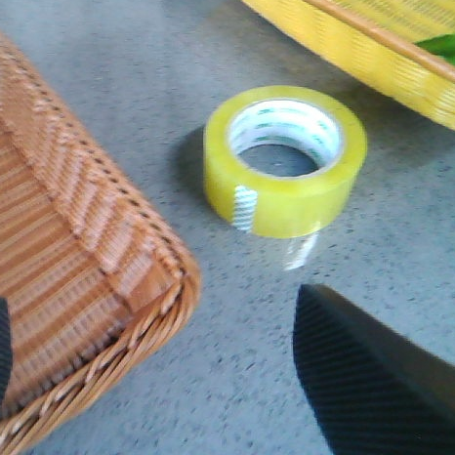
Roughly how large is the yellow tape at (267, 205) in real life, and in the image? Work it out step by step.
Actual size ≈ 10.4 cm
Opposite edges: (204, 162), (362, 162)
Size in the image = 362 − 204 = 158 px
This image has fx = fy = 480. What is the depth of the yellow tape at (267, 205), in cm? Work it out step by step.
Distance from the camera = focal length × actual size ÷ size in the image = 480 × 10.4 ÷ 158 = 31.6 cm
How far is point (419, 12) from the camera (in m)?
0.461
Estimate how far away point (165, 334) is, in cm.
23.6
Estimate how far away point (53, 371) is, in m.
0.284
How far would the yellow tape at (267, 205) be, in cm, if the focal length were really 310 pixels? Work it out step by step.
Distance from the camera = focal length × actual size ÷ size in the image = 310 × 10.4 ÷ 158 = 20.4 cm
